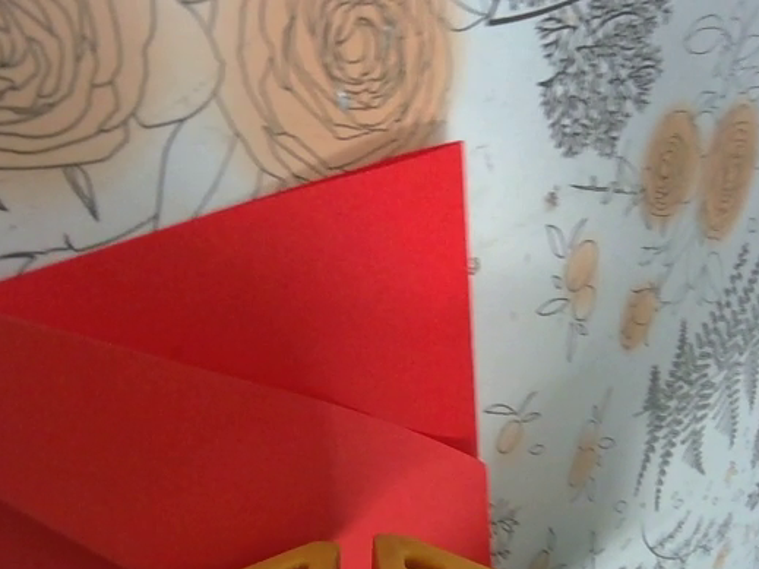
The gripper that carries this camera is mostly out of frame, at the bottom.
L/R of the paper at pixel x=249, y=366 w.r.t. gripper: left
